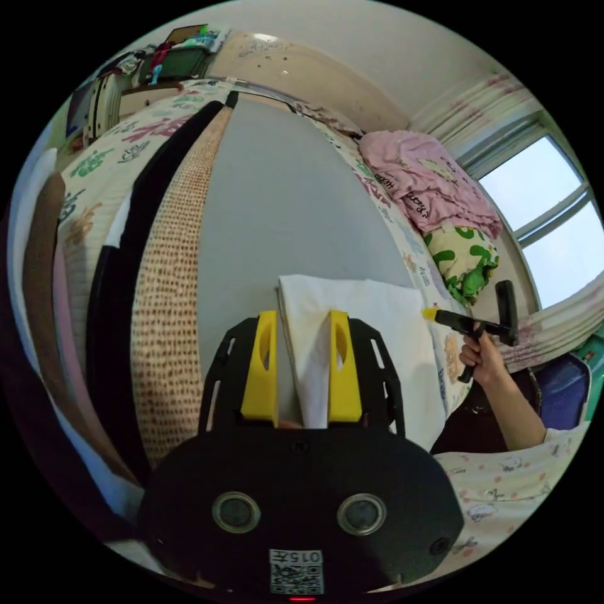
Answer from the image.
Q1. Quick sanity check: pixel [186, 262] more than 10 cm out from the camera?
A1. yes

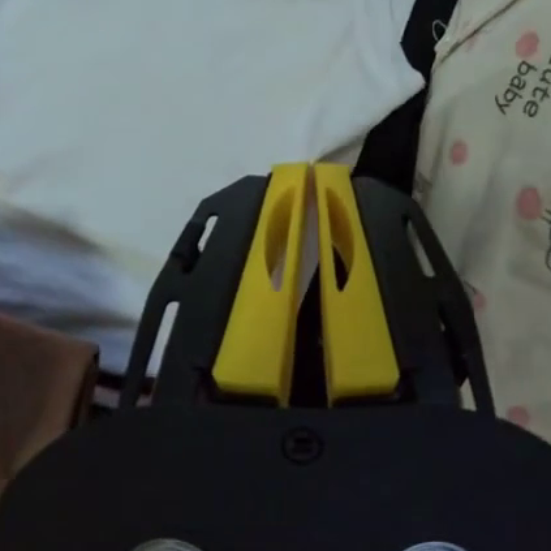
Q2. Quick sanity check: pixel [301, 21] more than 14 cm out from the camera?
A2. yes

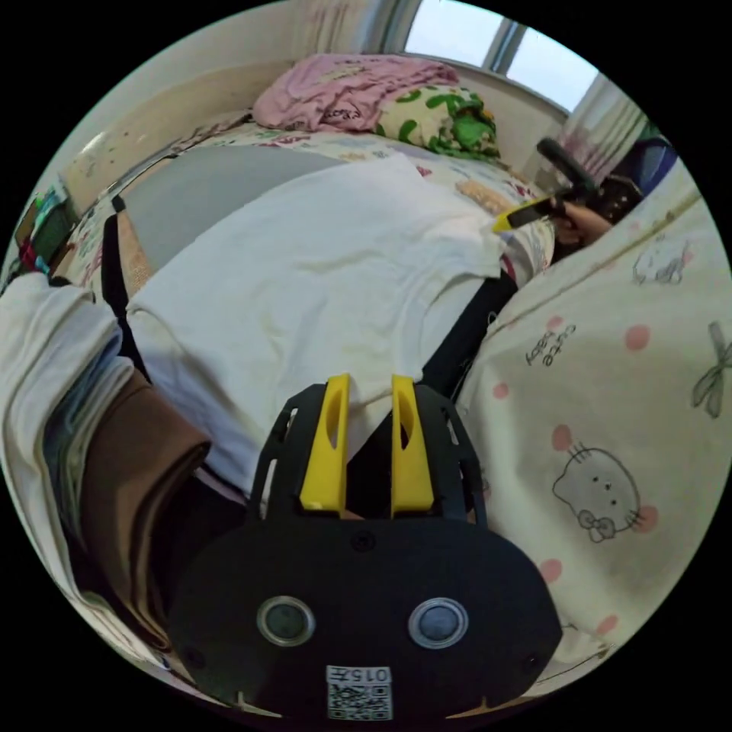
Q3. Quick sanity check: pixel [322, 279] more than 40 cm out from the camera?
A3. no

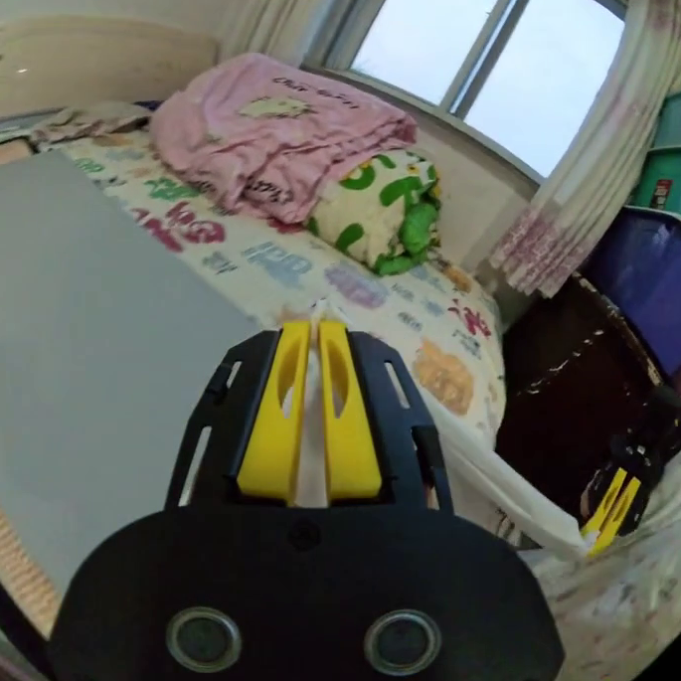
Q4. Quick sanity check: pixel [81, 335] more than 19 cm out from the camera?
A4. yes

